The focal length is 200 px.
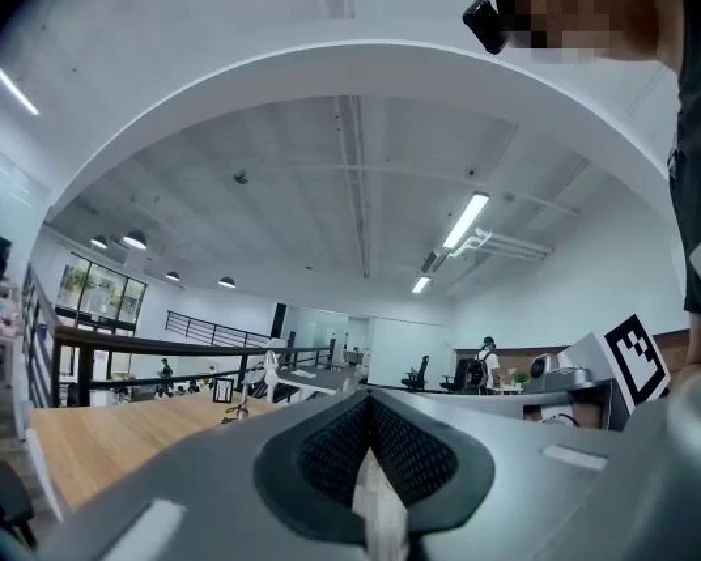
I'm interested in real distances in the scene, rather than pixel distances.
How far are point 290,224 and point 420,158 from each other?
3126 millimetres

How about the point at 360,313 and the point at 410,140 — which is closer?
the point at 410,140

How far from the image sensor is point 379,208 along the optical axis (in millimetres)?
3184

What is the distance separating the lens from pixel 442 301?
5857 millimetres

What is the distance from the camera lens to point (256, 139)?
7.765ft

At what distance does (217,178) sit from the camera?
3.15 m

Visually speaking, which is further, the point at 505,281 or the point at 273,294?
the point at 273,294

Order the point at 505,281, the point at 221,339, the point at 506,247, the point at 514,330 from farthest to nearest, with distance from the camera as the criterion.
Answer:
the point at 221,339, the point at 505,281, the point at 514,330, the point at 506,247

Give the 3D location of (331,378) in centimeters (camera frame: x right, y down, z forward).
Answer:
(-26.1, 126.9, 237.9)

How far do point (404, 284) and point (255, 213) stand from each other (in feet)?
15.09

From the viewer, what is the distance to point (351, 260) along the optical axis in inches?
226.67

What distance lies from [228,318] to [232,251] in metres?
2.31

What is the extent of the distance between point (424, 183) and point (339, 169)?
1.25m

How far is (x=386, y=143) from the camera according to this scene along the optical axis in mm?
2110

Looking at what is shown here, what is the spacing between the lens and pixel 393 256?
486.2 centimetres

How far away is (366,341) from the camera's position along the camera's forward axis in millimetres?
5952

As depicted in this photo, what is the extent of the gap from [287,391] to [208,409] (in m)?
2.34

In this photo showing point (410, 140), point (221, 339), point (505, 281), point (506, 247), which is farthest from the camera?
point (221, 339)

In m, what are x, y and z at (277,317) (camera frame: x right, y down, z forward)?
(-2.400, 1.182, 6.280)

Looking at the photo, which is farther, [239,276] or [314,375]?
[239,276]

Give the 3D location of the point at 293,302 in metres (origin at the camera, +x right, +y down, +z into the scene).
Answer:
(-1.822, 0.696, 6.195)

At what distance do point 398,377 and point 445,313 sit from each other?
249.5 centimetres

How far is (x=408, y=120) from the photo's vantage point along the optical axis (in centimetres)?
176.9
